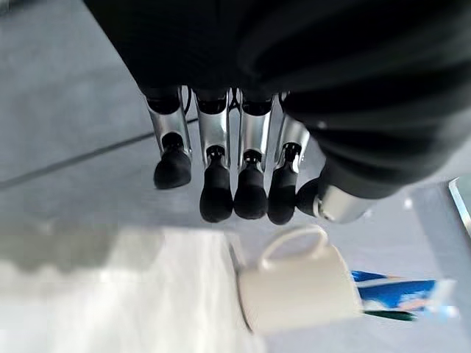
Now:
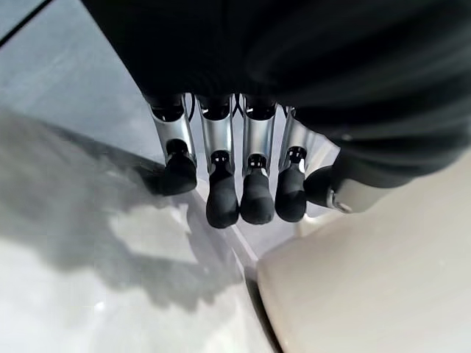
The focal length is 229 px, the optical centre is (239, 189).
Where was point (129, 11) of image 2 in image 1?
on the gripper
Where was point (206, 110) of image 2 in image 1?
on the gripper
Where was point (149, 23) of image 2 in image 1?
on the gripper
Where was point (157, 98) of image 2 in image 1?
on the gripper
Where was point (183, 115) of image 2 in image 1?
on the gripper
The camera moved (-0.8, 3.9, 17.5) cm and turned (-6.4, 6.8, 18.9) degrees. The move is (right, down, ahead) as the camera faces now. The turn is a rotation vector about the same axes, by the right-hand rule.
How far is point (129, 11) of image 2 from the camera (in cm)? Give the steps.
In image 1: it moves with the camera, so can't triangulate
Depth by eye: about 5.8 cm
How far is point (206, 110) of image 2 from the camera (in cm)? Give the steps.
In image 1: it moves with the camera, so can't triangulate
Depth by eye: about 11.7 cm
